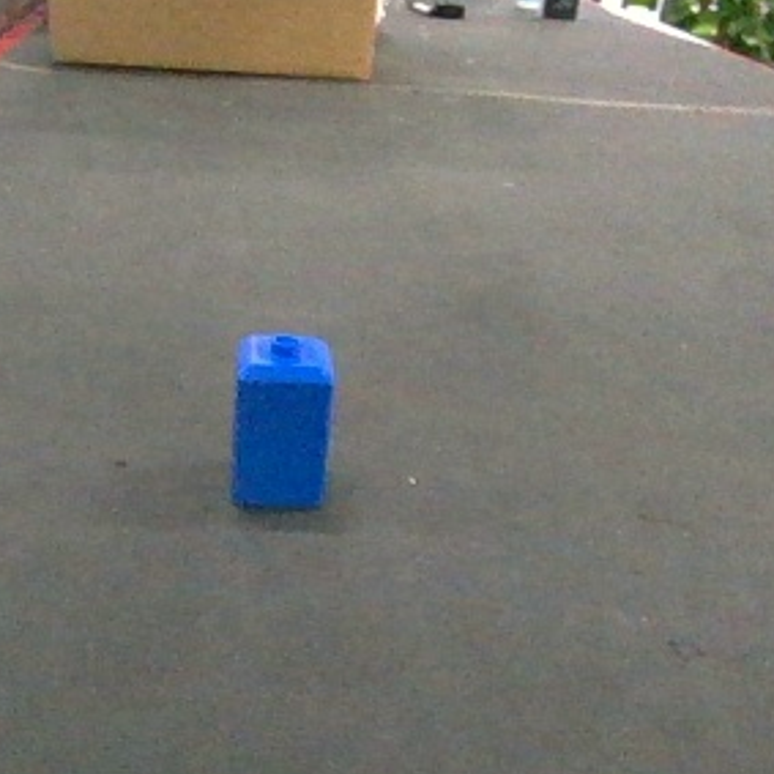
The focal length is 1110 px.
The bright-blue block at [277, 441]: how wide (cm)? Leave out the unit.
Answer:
4.4
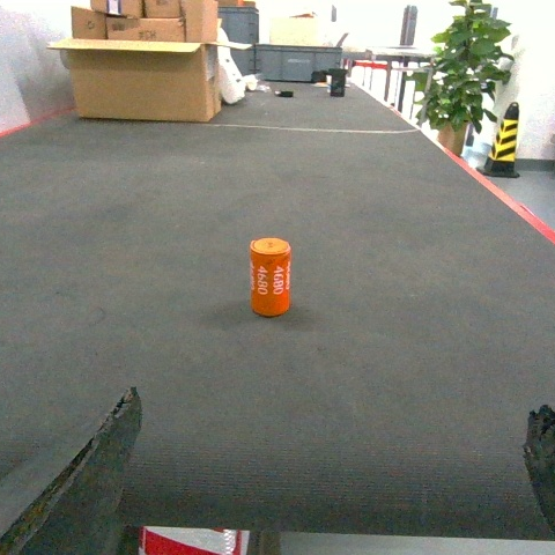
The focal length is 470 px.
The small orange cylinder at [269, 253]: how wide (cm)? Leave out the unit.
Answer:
4.3
